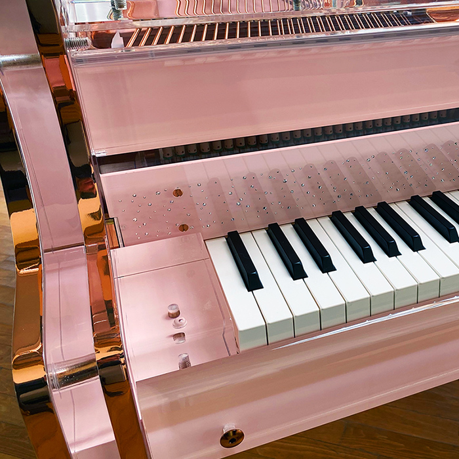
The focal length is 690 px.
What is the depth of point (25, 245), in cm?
64.5
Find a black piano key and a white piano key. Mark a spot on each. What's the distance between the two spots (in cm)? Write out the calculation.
Black piano key: pixel (243, 261), depth ≈ 85.2 cm
White piano key: pixel (238, 298), depth ≈ 81.6 cm
Gap in the image plane ≈ 4.1 cm
Depth gap = 85.2 - 81.6 = 3.6 cm
Total distance = sqrt(gap in the image plane^2 + depth gap^2) = sqrt(4.1^2 + 3.6^2) = 5.5 cm
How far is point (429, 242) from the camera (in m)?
0.900
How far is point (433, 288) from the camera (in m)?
0.847
